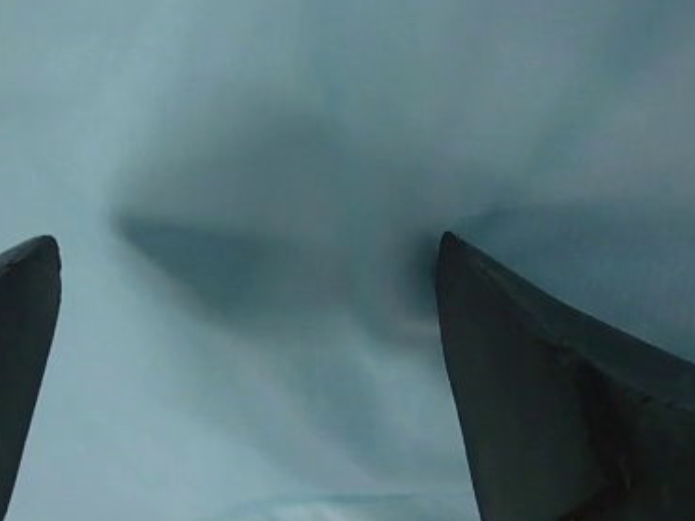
Query: Gripper aimed at the cloth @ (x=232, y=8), within 2 centimeters?
Result: No.
Query: How far past the fingertips, in the pointing direction, is the cloth (cm)? Number only.
Result: 3.3
